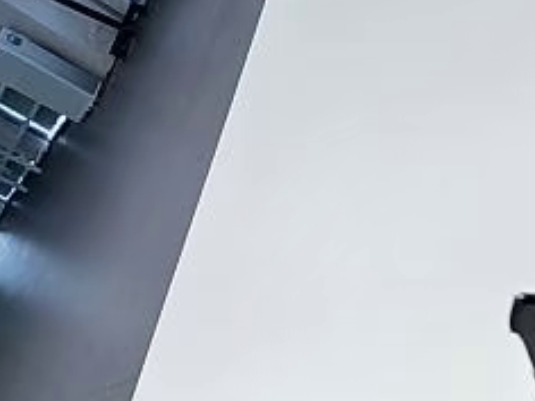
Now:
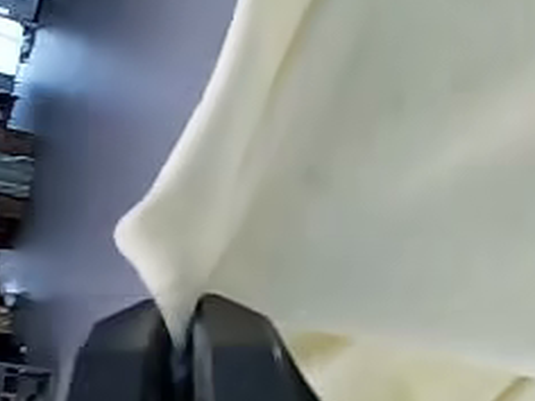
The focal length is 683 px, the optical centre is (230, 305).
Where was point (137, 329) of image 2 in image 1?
on the gripper
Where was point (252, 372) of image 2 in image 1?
on the gripper
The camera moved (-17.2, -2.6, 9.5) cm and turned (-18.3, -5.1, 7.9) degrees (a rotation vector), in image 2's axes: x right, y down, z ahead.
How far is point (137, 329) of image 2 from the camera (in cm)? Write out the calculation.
In image 1: it moves with the camera, so can't triangulate
Depth by eye: about 8.0 cm
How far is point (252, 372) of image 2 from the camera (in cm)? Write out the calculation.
In image 1: it moves with the camera, so can't triangulate
Depth by eye: about 7.2 cm
